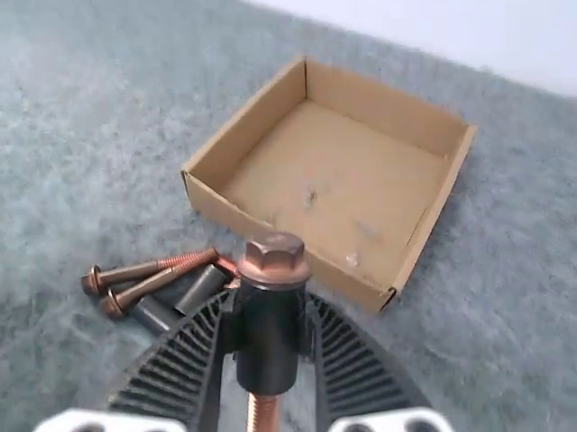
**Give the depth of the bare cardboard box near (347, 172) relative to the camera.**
About 329 mm

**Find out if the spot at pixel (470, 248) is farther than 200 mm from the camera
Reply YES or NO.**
YES

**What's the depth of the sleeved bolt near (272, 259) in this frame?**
About 104 mm

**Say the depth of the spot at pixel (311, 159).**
About 335 mm

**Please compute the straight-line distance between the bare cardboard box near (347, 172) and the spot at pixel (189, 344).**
About 251 mm

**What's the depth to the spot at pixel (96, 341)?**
About 239 mm

